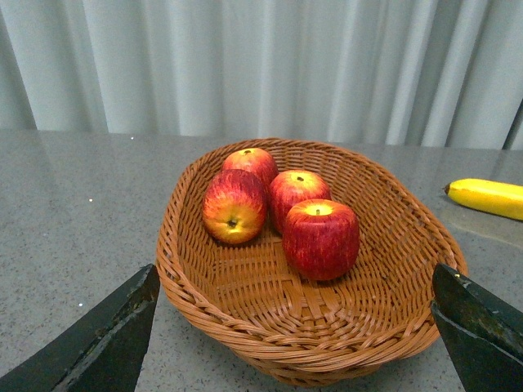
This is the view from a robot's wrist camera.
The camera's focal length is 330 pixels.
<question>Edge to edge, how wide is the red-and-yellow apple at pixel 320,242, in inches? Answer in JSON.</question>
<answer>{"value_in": 2.6}</answer>
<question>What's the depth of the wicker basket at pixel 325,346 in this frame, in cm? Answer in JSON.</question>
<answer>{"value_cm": 17.2}</answer>
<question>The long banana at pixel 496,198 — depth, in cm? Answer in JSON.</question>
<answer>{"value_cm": 42.1}</answer>
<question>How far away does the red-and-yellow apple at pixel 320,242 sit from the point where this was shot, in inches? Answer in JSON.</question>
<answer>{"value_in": 10.2}</answer>
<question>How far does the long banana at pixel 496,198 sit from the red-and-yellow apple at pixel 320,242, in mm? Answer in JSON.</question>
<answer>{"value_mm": 308}</answer>
